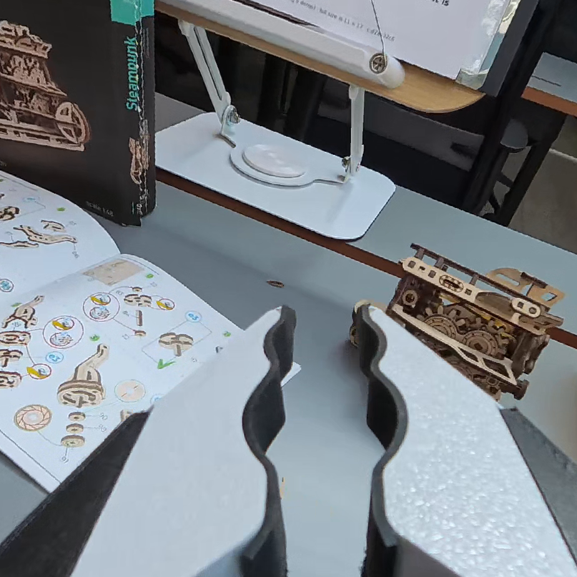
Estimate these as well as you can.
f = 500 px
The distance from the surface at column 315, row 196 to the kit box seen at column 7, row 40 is 24.7cm.
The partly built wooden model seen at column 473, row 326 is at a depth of 25.9cm.
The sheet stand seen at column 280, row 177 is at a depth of 49.0cm.
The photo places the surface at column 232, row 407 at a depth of 9.5cm.
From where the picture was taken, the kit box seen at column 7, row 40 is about 34.9cm away.
